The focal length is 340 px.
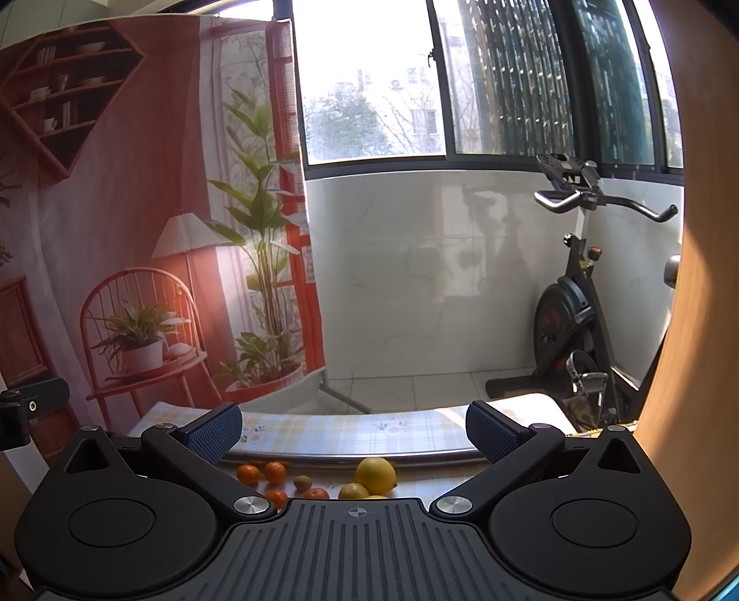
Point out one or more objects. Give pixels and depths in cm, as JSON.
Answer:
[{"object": "smaller yellow fruit", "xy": [352, 490], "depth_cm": 44.8}, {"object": "large yellow lemon", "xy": [375, 474], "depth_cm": 47.1}, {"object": "exercise bike", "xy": [578, 315], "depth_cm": 102.9}, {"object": "small brown kiwi", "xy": [303, 483], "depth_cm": 49.8}]

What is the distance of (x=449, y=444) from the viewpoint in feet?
1.884

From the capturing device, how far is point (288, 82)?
107.1 cm

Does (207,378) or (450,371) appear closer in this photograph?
(207,378)

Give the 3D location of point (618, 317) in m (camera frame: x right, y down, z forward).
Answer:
(1.053, -0.023, 1.075)

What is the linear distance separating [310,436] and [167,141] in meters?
0.965

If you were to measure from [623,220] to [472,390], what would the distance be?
3.420ft

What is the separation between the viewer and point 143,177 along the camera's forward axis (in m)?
0.847

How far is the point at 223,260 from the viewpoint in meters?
1.102

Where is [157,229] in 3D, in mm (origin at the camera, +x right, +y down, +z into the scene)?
(-613, -293, 923)

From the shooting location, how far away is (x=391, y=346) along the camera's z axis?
1.667 m

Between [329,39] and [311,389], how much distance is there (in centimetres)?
167.6

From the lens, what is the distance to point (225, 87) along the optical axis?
0.925 metres

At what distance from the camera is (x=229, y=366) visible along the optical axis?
1209 mm

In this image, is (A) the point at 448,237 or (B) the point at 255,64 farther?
(A) the point at 448,237

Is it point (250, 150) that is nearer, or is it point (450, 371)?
point (250, 150)

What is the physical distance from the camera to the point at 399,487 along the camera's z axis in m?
0.494

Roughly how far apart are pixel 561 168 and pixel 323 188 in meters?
0.992
